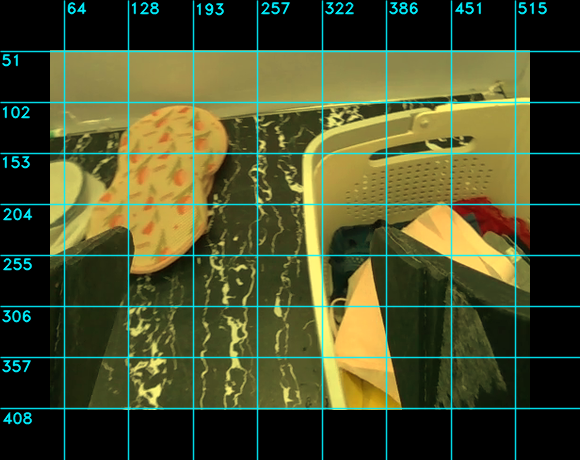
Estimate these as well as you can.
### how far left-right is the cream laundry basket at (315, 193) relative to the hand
About 5.1cm to the right.

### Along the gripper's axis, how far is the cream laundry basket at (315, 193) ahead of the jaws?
15.5cm forward.

